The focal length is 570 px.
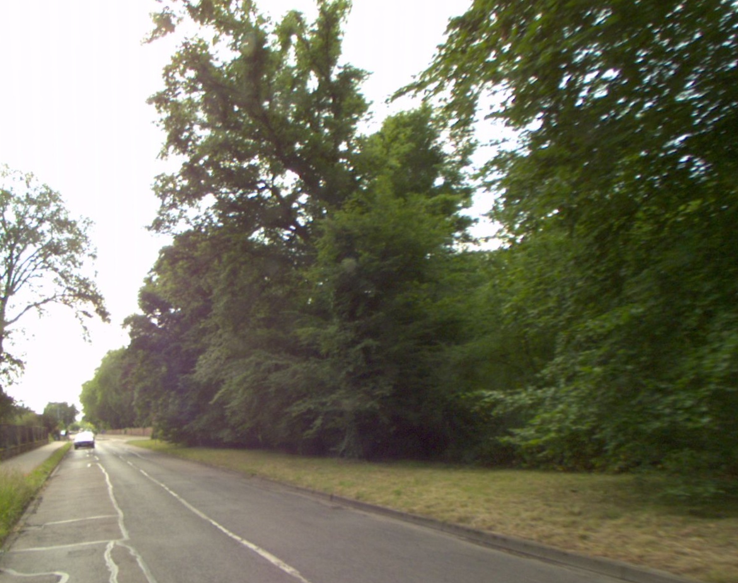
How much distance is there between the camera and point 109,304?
4700cm

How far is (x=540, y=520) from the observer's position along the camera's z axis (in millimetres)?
8966

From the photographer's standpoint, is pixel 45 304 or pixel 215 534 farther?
pixel 45 304

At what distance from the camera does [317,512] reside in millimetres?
11420

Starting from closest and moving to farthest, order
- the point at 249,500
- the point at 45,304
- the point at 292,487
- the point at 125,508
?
the point at 125,508, the point at 249,500, the point at 292,487, the point at 45,304

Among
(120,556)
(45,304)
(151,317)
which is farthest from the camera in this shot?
(45,304)

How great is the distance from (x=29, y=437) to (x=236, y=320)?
1062 inches

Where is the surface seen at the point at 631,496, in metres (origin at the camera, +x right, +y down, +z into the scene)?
(4.42, 3.63, 11.23)

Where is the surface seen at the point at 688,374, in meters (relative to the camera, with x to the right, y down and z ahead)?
(4.05, 1.22, 9.17)

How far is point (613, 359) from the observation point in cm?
941

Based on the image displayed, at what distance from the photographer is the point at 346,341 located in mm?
17779

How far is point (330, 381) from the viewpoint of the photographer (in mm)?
19182

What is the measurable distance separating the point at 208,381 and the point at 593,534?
22.2 m

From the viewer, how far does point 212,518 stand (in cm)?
967

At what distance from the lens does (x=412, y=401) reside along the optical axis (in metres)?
20.2

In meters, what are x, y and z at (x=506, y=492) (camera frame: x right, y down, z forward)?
(2.66, 3.98, 12.12)

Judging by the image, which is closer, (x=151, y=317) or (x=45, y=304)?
(x=151, y=317)

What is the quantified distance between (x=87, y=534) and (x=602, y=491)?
957 cm

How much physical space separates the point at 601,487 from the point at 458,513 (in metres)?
4.16

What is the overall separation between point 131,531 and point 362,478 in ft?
24.7

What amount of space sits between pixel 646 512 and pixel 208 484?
33.4 ft

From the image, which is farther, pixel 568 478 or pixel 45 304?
pixel 45 304

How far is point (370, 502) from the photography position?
11646 millimetres
